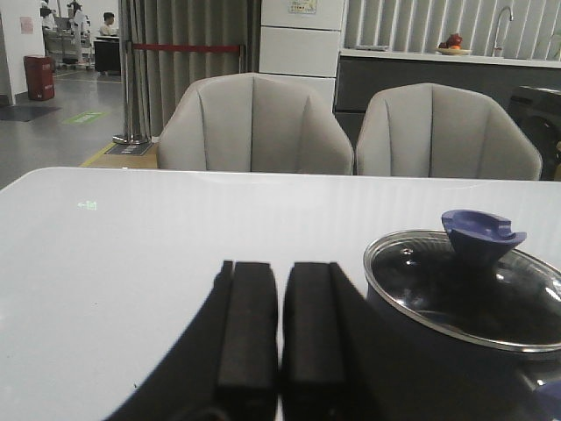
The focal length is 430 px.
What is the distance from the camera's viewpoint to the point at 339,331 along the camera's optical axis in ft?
0.298

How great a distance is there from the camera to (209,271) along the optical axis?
1.673 ft

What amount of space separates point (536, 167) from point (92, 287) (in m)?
1.045

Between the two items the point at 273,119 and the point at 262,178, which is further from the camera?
the point at 273,119

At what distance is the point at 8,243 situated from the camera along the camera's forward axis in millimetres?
545

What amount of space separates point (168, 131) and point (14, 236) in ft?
1.642

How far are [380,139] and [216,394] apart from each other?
1.094 m

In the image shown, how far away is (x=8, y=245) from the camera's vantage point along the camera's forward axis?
540 millimetres

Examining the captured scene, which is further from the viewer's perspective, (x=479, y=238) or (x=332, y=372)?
(x=479, y=238)

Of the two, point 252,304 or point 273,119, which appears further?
point 273,119

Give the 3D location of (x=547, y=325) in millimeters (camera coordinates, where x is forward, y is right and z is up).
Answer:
(295, 180, -90)

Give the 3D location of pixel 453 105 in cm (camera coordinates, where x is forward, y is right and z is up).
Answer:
(117.3, 46.6, 23.5)

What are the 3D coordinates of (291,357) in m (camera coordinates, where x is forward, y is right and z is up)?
(0.085, 0.002, -0.032)

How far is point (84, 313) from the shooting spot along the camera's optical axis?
42.5 centimetres

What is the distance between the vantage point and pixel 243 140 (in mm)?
1129

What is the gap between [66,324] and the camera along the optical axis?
40.8 centimetres

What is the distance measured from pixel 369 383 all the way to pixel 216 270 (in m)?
0.458

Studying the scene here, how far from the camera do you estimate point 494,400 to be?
6.7 cm

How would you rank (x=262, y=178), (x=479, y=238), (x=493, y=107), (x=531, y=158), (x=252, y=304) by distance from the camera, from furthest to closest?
1. (x=493, y=107)
2. (x=531, y=158)
3. (x=262, y=178)
4. (x=479, y=238)
5. (x=252, y=304)

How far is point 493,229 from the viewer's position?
0.353 m

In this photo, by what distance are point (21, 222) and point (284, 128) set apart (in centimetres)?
66.9

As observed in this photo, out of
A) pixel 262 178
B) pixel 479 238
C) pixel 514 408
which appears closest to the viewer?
pixel 514 408

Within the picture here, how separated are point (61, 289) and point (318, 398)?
0.454 metres
